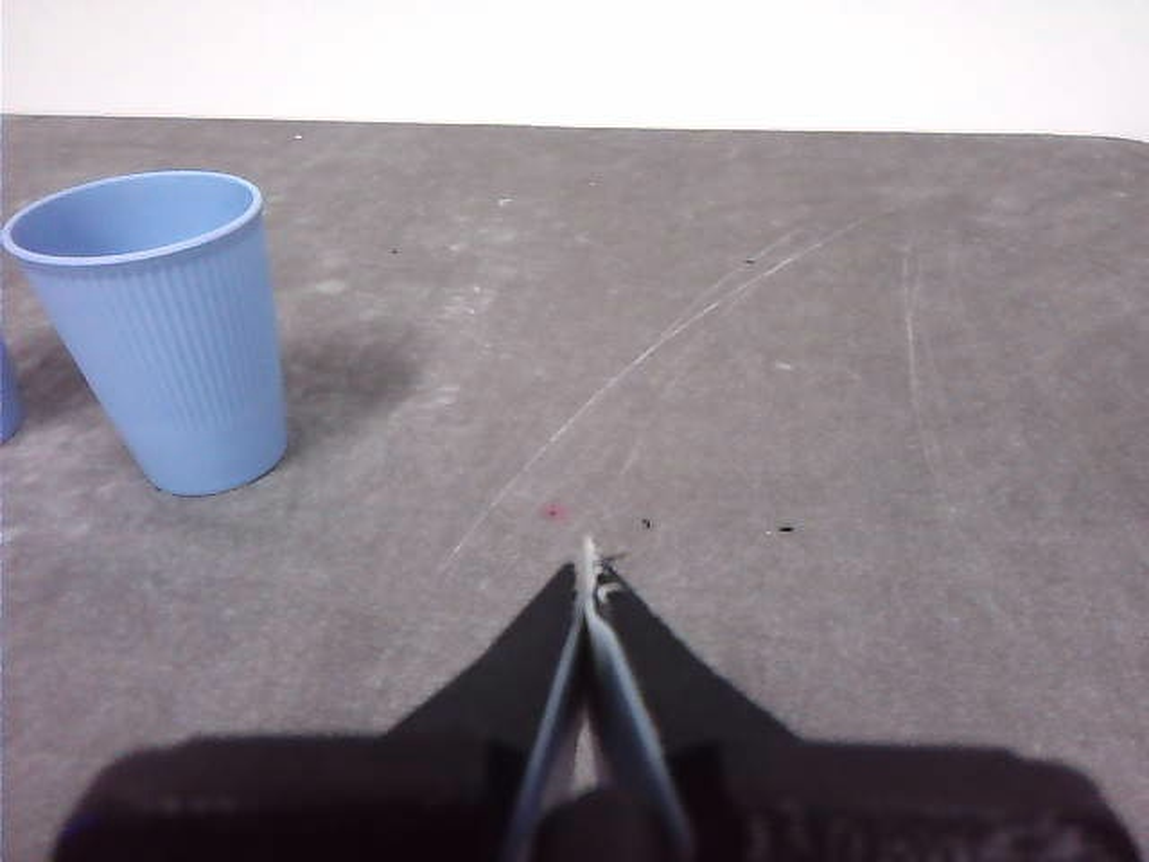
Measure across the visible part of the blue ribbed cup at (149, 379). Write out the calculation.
Physical span ≈ 12.1 cm
Edges: (127, 177), (162, 489)
Span in pixels = √((162 - 127)² + (489 - 177)²) = 314 px
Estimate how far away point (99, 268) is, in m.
0.256
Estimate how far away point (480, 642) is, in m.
0.262
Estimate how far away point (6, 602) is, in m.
0.275
